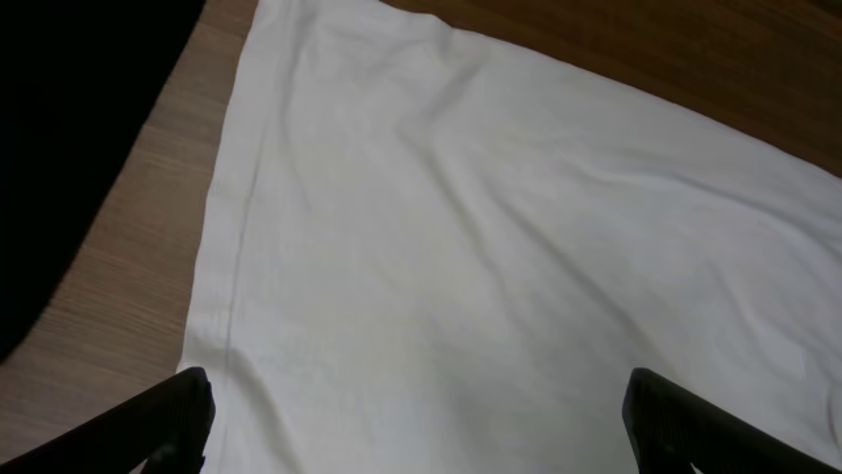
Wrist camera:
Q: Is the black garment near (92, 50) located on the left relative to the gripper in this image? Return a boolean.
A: true
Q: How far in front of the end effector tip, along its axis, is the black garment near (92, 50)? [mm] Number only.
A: 207
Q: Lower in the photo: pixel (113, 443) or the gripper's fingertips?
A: pixel (113, 443)
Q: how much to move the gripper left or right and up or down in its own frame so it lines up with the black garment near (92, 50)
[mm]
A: left by 198 and up by 62
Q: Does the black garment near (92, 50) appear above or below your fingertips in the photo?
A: above
